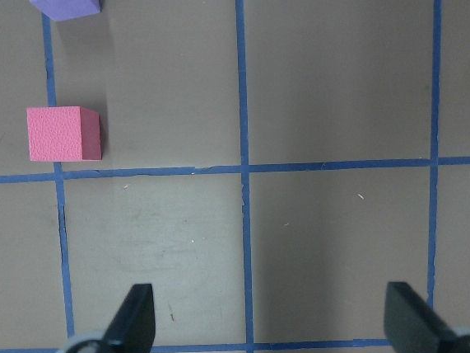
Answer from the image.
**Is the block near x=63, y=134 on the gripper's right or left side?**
left

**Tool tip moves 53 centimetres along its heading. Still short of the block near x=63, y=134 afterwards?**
no

